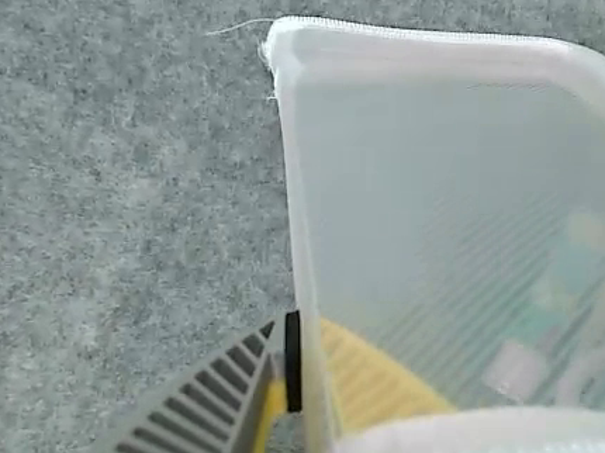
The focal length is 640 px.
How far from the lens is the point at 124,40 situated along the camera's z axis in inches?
9.00

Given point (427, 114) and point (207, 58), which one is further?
point (207, 58)

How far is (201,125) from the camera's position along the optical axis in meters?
0.24

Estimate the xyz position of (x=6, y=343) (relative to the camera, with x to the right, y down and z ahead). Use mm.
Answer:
(-113, 45, 249)

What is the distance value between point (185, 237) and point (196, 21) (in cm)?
7.8

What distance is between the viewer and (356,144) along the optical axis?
0.604 feet

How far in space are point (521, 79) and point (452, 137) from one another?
0.085 feet

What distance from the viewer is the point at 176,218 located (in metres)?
0.24

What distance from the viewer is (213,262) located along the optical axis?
0.25 metres

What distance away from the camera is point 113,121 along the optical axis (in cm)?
23.4

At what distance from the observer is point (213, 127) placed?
0.24 m

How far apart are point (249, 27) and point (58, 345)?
0.459 ft

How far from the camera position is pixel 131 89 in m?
0.23

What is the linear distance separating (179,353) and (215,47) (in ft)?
0.39

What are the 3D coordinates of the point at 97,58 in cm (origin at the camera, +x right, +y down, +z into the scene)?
(-7.2, -5.9, 23.0)

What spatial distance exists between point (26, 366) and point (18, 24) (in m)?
0.13

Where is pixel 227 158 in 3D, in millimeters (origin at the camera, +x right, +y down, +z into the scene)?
(-28, -25, 239)

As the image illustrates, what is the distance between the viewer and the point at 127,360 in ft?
0.83

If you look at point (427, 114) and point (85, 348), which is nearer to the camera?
point (427, 114)

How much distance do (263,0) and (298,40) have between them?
0.74 inches

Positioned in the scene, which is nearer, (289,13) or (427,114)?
(427,114)
